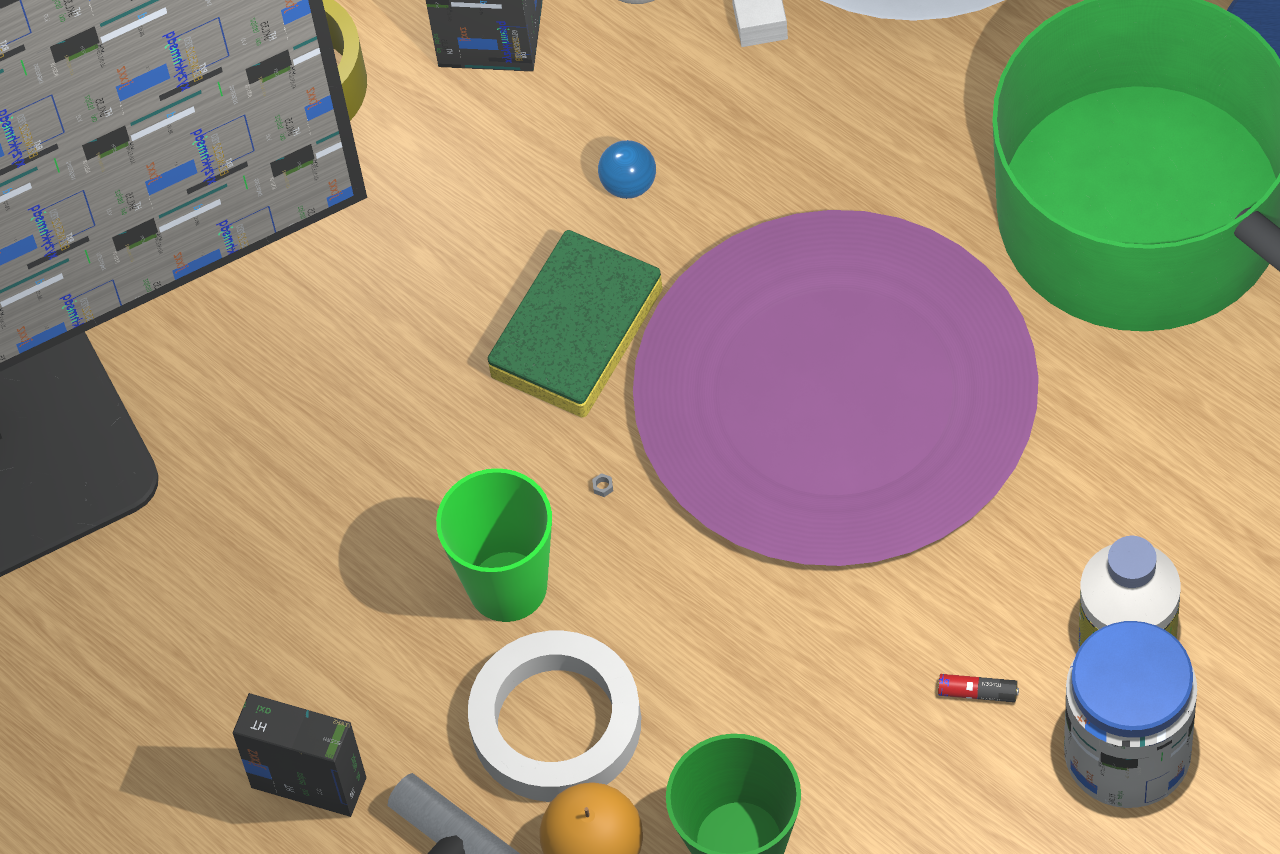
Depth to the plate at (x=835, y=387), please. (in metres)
3.12 meters.
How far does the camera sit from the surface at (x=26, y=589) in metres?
3.09 meters.
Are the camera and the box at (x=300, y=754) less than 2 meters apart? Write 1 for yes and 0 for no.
0
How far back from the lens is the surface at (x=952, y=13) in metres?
3.23 meters.
